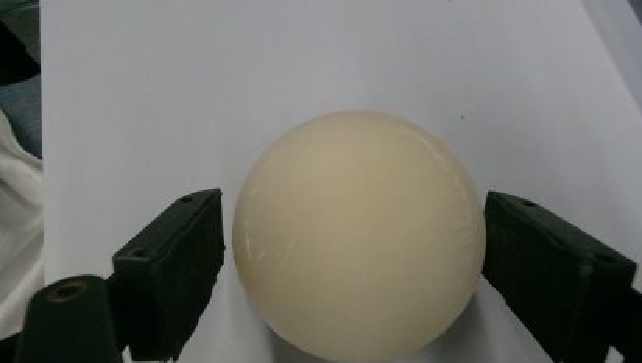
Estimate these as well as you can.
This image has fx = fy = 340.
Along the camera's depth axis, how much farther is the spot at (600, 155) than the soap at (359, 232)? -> Taking the soap at (359, 232) as the reference, the spot at (600, 155) is farther away by 1.5 inches.
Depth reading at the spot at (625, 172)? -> In this image, the depth of the spot at (625, 172) is roughly 4.6 inches.
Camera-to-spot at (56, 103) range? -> From the viewpoint of this photo, the spot at (56, 103) is 5.5 inches away.
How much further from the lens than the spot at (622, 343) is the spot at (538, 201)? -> The depth of the spot at (538, 201) minus the depth of the spot at (622, 343) comes out to 2.3 inches.
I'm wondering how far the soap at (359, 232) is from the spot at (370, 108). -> The real-world distance between the spot at (370, 108) and the soap at (359, 232) is approximately 2.5 inches.
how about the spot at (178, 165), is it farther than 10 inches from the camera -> No.
